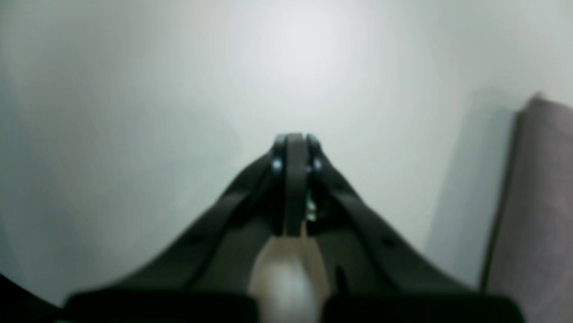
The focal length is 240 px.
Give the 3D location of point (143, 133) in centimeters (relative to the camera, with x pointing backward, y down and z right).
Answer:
(-14.8, -1.8, -9.0)

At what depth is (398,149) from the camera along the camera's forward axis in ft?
0.452

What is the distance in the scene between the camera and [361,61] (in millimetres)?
137

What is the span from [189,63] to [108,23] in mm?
58

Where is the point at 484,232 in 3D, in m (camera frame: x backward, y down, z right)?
(-0.135, 0.038, 0.108)

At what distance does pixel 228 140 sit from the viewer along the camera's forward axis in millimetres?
145

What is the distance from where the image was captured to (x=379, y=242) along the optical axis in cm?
6.3

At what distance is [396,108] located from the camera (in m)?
0.136

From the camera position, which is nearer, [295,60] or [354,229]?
[354,229]

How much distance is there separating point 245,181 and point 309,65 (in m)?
0.086

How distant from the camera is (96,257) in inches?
5.99

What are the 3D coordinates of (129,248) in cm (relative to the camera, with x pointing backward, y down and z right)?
(-15.0, 5.2, -10.0)

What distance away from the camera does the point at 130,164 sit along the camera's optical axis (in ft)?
0.488

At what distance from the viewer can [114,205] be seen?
0.150m

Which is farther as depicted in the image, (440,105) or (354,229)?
(440,105)

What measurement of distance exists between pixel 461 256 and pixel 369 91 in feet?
0.352

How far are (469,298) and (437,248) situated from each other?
0.114 meters

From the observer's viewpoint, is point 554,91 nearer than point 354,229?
No

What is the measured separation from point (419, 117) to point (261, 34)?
10.2cm

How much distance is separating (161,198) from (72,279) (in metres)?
0.082

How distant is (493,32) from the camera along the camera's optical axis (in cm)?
12.9
